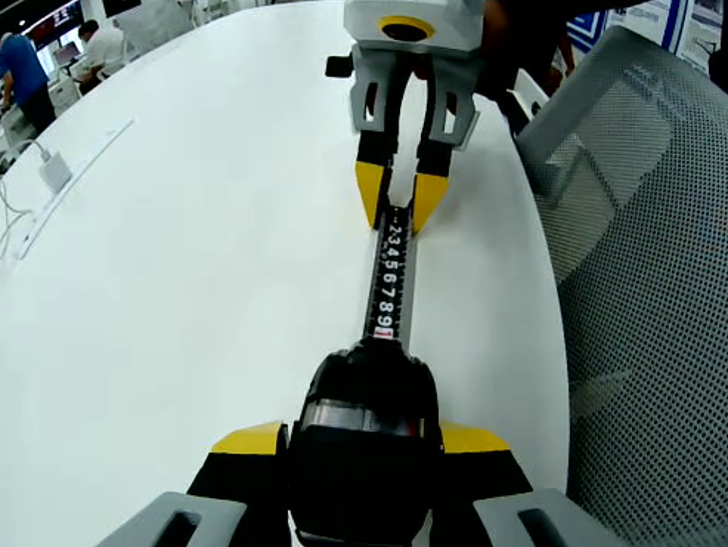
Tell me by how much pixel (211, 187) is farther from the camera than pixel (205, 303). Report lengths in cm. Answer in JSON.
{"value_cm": 6.7}
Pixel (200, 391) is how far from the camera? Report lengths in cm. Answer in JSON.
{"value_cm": 16.2}
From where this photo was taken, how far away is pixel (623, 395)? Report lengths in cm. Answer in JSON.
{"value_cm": 13.9}
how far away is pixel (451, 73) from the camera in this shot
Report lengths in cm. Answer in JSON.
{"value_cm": 16.6}
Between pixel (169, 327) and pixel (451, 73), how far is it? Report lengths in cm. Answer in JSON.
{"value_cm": 25.1}
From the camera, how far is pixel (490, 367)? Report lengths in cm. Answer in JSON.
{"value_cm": 17.4}
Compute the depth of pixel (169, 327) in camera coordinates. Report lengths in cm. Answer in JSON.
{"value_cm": 18.4}
